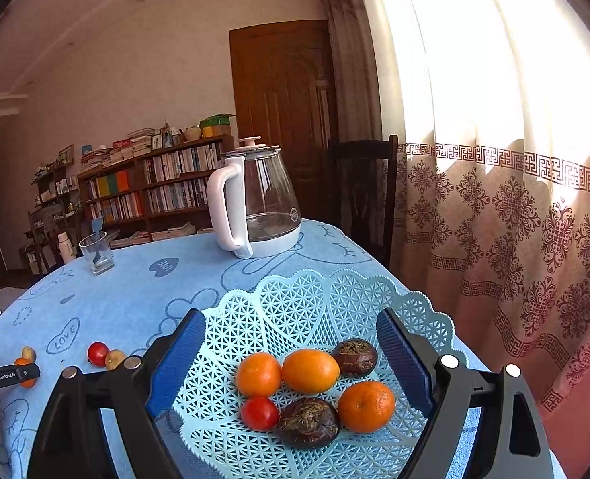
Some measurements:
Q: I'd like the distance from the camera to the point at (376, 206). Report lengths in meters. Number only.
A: 1.25
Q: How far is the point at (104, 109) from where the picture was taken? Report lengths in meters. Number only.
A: 1.62
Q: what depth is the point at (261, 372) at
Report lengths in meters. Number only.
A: 0.17
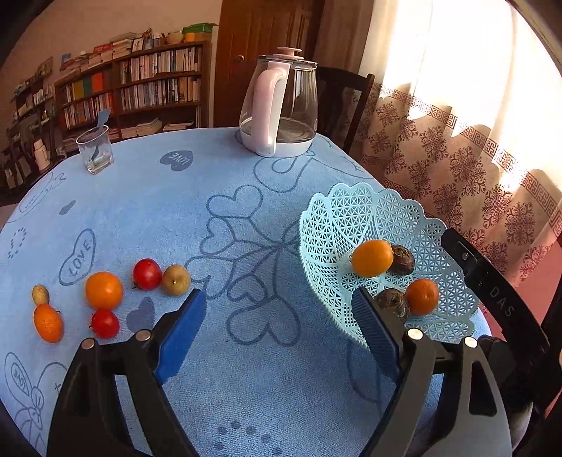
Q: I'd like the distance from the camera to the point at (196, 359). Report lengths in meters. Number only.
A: 0.14
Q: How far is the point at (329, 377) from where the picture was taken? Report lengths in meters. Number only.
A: 0.14
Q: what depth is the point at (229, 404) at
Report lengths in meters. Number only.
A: 0.12
